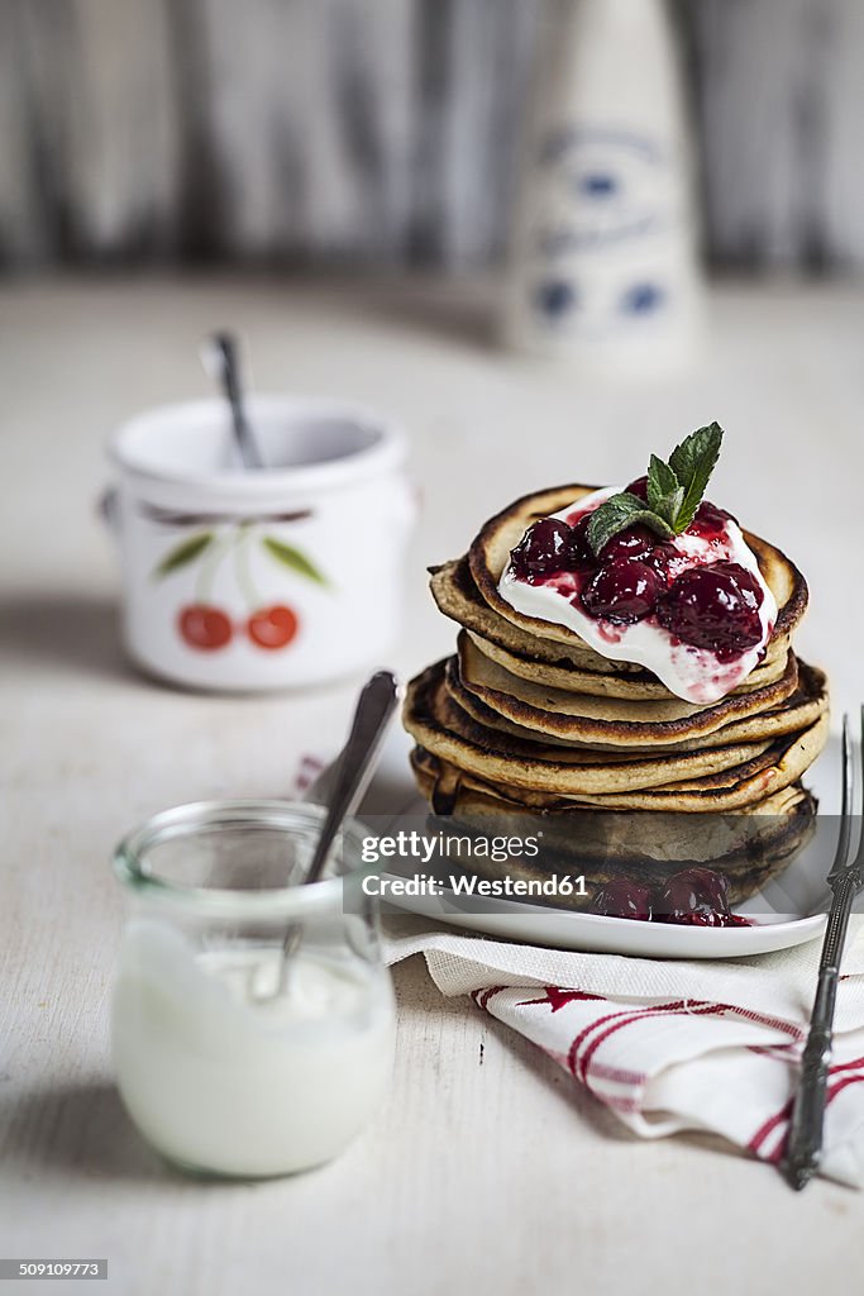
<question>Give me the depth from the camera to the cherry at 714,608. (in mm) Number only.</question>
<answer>632</answer>
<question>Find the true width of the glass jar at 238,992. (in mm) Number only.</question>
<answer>65</answer>
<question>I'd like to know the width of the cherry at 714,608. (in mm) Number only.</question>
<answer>22</answer>
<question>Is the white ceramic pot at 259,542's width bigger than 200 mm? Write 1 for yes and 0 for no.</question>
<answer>0</answer>
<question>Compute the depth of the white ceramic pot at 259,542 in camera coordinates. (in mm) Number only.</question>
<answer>855</answer>
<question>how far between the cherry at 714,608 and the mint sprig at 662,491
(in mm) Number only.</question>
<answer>41</answer>
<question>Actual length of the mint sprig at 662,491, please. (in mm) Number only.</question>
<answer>46</answer>
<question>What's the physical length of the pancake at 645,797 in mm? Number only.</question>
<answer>99</answer>
